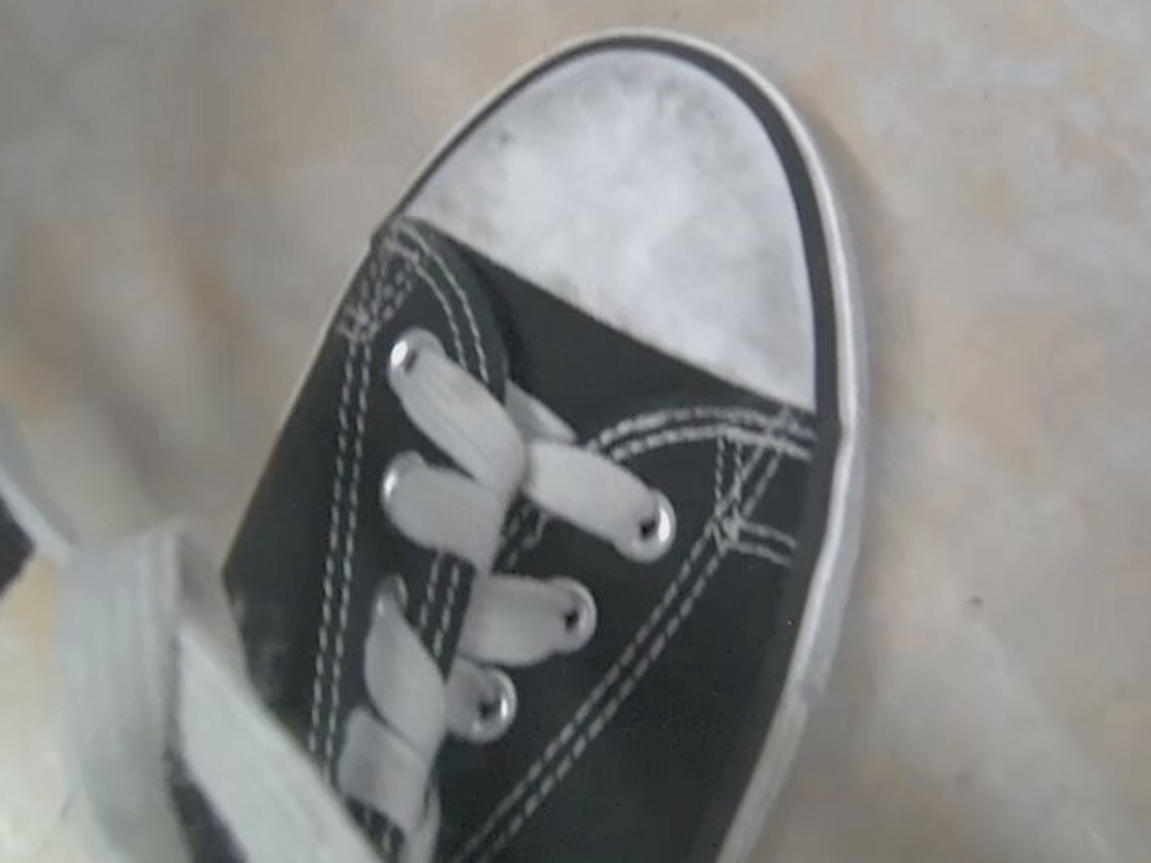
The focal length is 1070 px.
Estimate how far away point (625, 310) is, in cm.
15.9
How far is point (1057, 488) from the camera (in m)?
0.181
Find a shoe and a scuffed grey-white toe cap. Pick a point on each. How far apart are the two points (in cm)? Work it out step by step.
Shoe: pixel (438, 747), depth ~ 14.5 cm
Scuffed grey-white toe cap: pixel (619, 181), depth ~ 16.4 cm
Gap in the image plane ~ 7.8 cm
Depth gap = 16.4 - 14.5 = 1.9 cm
Straight-line distance = sqrt(gap in the image plane**2 + depth gap**2) = sqrt(7.8**2 + 1.9**2) = 8.0 cm
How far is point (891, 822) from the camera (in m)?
0.165
